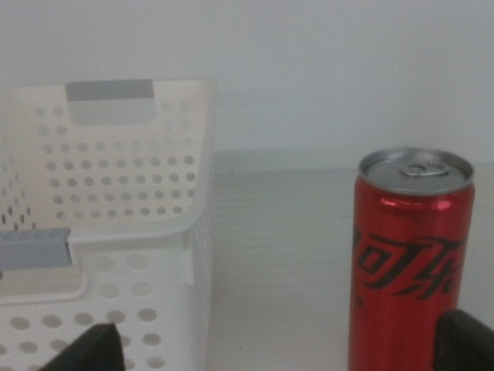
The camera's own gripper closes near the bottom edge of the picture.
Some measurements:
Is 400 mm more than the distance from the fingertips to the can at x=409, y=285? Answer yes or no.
yes
